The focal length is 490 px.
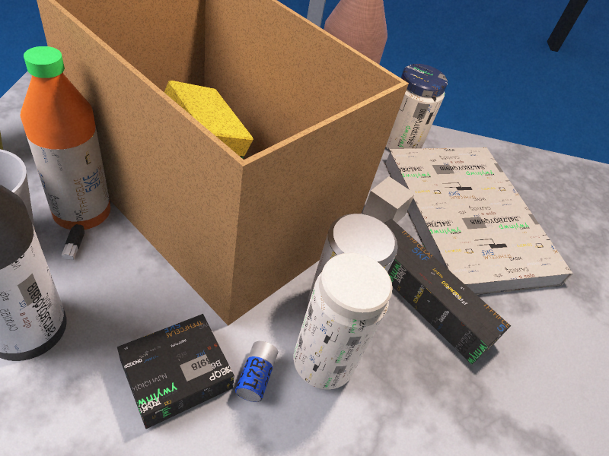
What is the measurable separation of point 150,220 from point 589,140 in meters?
2.260

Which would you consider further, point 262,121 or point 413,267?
point 262,121

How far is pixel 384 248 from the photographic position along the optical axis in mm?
448

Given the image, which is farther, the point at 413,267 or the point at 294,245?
the point at 413,267

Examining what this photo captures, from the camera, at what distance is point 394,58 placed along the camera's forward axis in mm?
2433

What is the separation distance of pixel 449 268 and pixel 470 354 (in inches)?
4.01

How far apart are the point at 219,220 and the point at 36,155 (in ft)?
0.703

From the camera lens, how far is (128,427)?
0.427m

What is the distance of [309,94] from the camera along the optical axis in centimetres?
55.0

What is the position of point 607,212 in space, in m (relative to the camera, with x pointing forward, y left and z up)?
(0.734, -0.451, 0.023)

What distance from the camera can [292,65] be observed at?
1.795 feet

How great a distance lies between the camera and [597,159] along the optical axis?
2133 mm

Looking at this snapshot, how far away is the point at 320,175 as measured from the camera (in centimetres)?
44.5

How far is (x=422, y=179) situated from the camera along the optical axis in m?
0.672

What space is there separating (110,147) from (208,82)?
0.712 ft

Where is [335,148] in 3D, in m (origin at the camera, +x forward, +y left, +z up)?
(0.431, -0.027, 0.070)

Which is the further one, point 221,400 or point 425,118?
point 425,118
